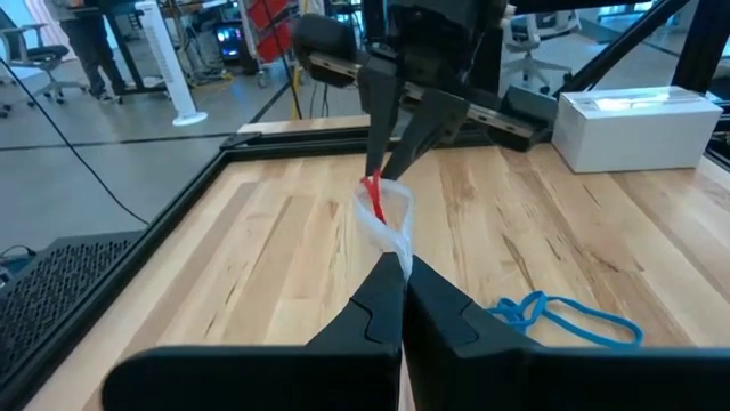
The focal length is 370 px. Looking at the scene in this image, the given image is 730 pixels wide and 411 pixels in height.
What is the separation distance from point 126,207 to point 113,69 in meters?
2.486

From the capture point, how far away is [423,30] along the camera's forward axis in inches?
9.28

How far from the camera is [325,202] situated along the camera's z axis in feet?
1.669

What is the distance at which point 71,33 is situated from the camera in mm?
3529

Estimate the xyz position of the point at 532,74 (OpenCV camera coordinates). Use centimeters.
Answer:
(146.0, -119.5, 327.1)

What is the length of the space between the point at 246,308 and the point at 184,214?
232 mm

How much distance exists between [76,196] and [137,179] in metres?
0.359

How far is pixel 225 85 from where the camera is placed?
4366 millimetres

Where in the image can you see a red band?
[374, 192]

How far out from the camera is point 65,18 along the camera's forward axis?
11.300ft

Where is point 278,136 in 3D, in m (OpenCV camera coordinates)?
(-0.165, -0.134, 0.684)

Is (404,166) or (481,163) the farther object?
(481,163)

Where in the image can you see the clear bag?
[387,228]

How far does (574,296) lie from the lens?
1.087ft

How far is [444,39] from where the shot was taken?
236 millimetres

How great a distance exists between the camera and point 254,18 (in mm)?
3563

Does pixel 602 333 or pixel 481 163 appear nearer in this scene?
pixel 602 333

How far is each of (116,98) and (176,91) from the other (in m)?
1.521
